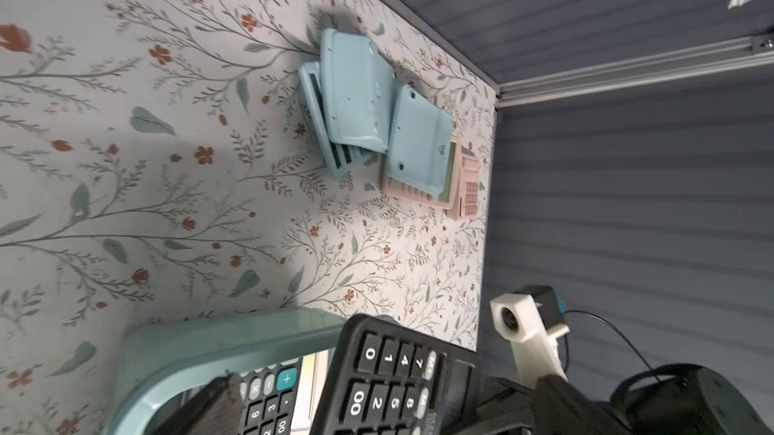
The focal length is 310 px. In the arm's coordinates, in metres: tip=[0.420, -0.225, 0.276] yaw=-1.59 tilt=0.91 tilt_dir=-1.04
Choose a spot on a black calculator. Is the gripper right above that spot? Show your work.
Black calculator: pixel (403, 380)
Going straight down, the gripper lands at: (162, 270)
Gap right in the image ≈ 0.068 m
Gap up in the image ≈ -0.041 m
Image right, in the arm's axes = (cos(yaw), sin(yaw)) = (cos(-1.59), sin(-1.59)) = (-0.019, -1.000)
Image up, in the arm's axes = (-sin(yaw), cos(yaw)) = (1.000, -0.019)
Move = gap right × image right + gap up × image up = 0.068 × (-0.019, -1.000) + (-0.041) × (1.000, -0.019) = (-0.042, -0.067) m
Target = tip + move = (0.420, -0.225) + (-0.042, -0.067) = (0.378, -0.292) m
Length of the move = √((-0.042)² + (-0.067)²) = 0.079 m
Lined up (within 0.02 m)? 0.079 ≥ 0.02, so no
